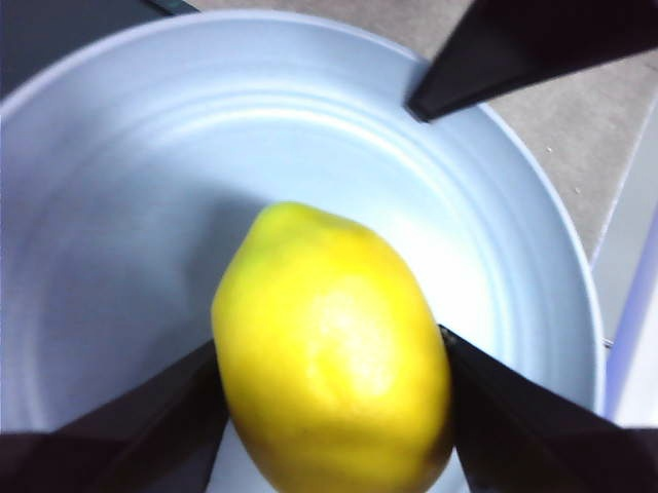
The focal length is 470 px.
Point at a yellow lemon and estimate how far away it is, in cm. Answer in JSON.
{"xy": [334, 370], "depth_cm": 9.2}
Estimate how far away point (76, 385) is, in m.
0.148
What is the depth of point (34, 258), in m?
0.146
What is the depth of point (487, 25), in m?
0.118
